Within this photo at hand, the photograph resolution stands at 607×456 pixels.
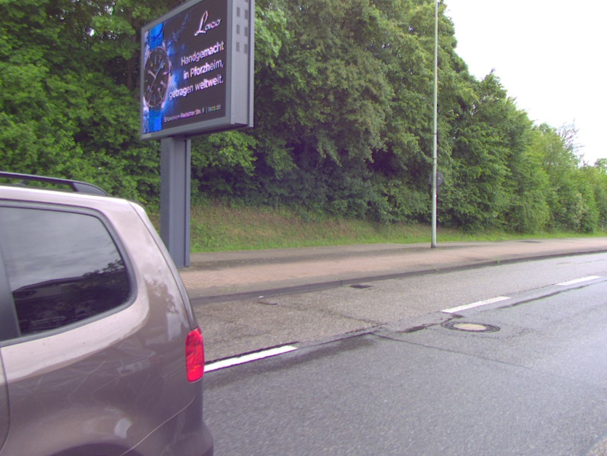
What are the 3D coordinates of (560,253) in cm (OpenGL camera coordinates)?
(1033, -96, -2048)

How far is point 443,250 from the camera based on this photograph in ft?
60.7

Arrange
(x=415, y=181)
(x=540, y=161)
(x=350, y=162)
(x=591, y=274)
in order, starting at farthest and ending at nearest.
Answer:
1. (x=540, y=161)
2. (x=415, y=181)
3. (x=350, y=162)
4. (x=591, y=274)

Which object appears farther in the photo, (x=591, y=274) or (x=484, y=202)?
(x=484, y=202)

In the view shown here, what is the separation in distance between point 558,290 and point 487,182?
1955 cm

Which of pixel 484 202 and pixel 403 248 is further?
pixel 484 202

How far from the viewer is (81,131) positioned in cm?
1652

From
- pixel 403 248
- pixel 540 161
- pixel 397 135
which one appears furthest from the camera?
pixel 540 161

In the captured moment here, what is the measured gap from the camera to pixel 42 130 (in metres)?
13.3

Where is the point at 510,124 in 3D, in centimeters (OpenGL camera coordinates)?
(1281, 619, -3104)

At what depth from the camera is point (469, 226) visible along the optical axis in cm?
3091

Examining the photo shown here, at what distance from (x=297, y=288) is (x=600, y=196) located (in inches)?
1829

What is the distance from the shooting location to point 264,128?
19187mm

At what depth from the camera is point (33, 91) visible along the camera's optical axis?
1256 cm

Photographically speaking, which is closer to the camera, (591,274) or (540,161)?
(591,274)

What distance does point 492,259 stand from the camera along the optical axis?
1636cm

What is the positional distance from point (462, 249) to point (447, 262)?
4.48 metres

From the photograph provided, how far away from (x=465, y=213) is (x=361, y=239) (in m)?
11.0

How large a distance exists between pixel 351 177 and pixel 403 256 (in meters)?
7.89

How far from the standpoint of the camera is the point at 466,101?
2994 cm

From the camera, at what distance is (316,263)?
1300 cm

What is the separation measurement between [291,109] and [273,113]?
1.07 metres

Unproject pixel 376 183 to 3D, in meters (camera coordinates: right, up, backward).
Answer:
(3.76, 2.22, -25.58)
